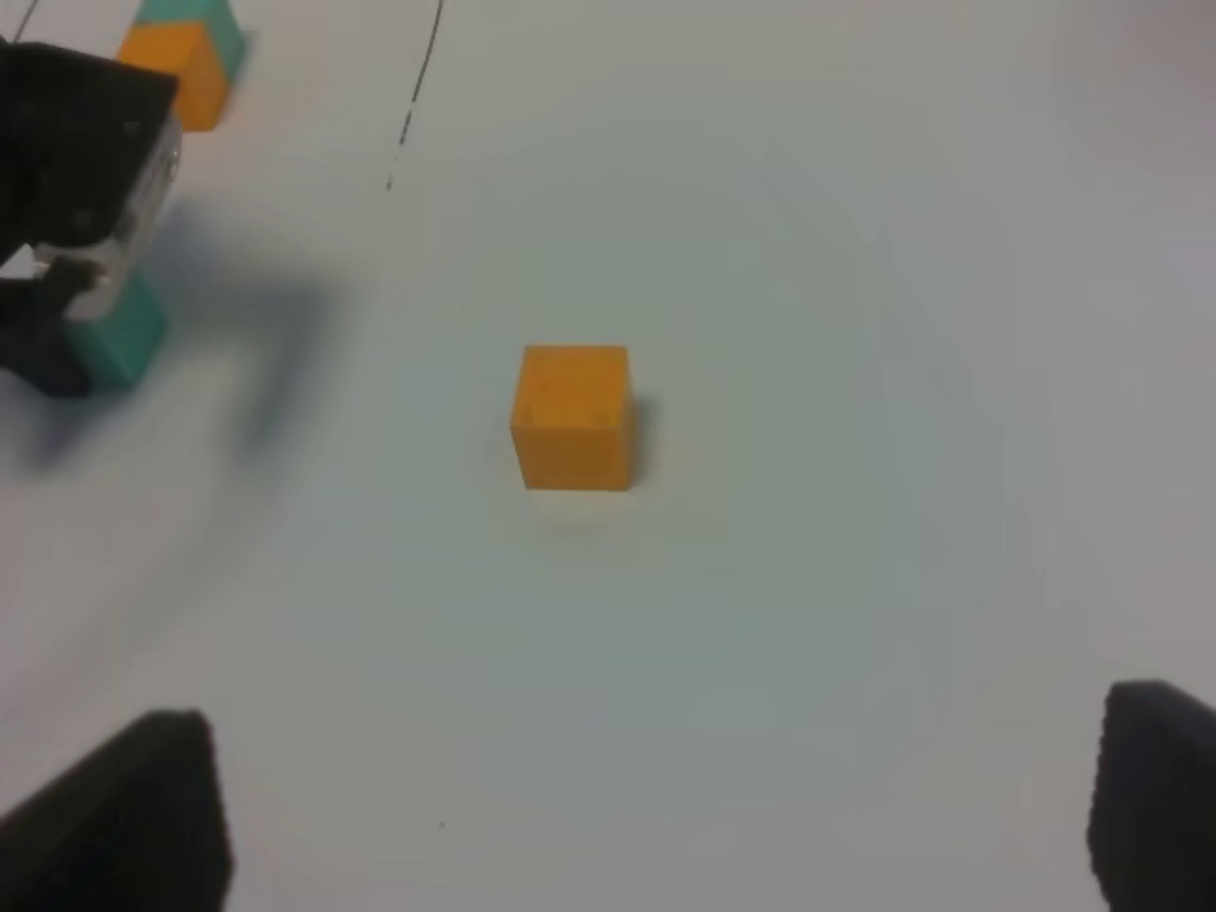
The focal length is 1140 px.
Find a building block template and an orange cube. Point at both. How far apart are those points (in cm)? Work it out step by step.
Building block template: pixel (187, 46), depth ≈ 58.3 cm
Orange cube: pixel (572, 417), depth ≈ 41.0 cm
Difference in the image plane ≈ 27.7 cm
Depth difference = 58.3 - 41.0 = 17.3 cm
Total distance = √(difference in the image plane² + depth difference²) = √(27.7² + 17.3²) = 32.7 cm
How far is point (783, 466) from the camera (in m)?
0.439
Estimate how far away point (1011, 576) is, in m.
0.400
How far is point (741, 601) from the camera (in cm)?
40.3
